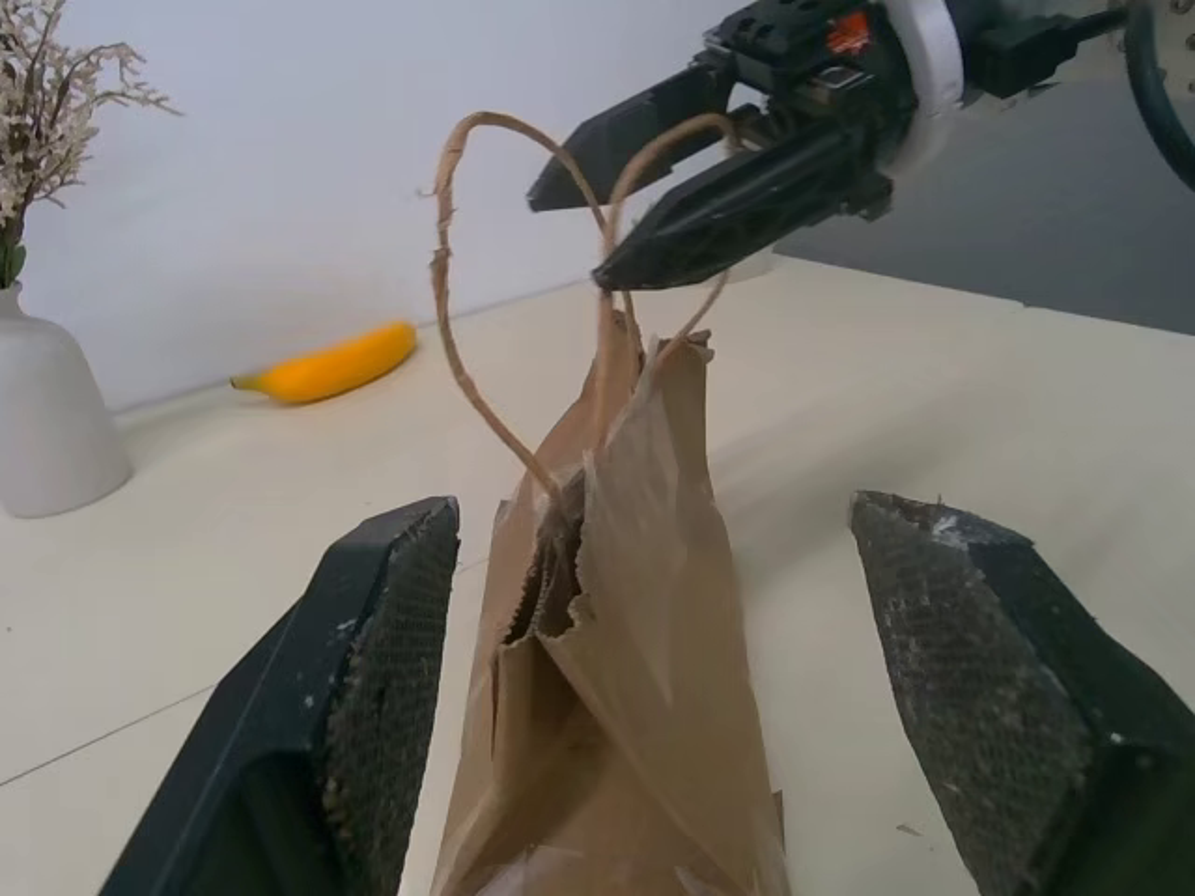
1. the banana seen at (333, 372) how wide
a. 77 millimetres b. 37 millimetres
b. 37 millimetres
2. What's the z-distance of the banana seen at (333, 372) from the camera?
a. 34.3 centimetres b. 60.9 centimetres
b. 60.9 centimetres
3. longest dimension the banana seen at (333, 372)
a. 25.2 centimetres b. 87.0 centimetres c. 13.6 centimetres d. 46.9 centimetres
c. 13.6 centimetres
